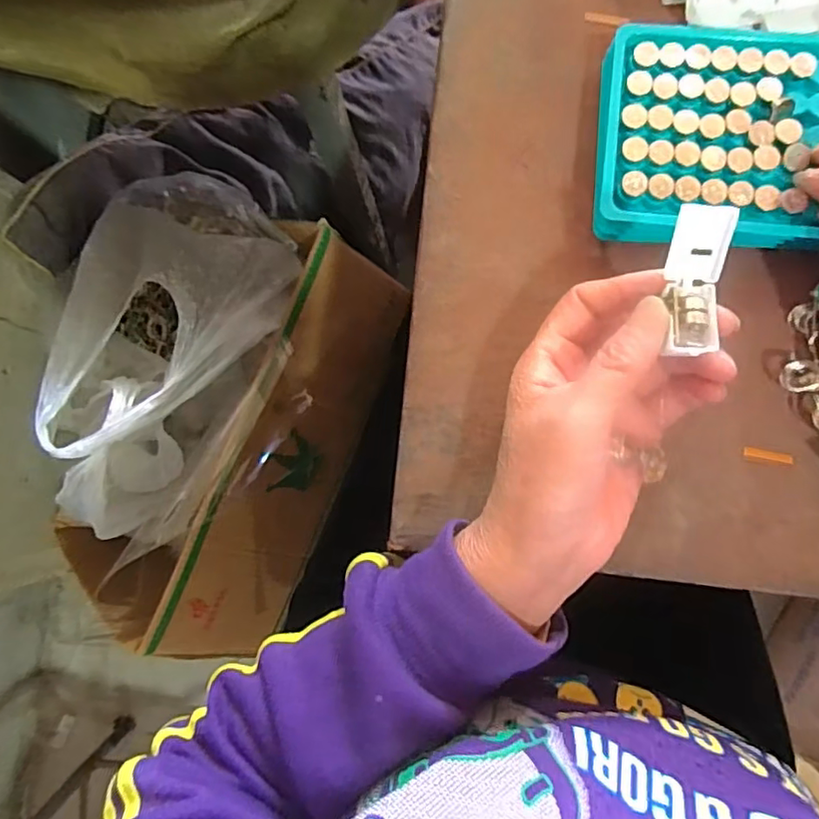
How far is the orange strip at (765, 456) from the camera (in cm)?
26.9
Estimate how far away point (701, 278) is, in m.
0.210
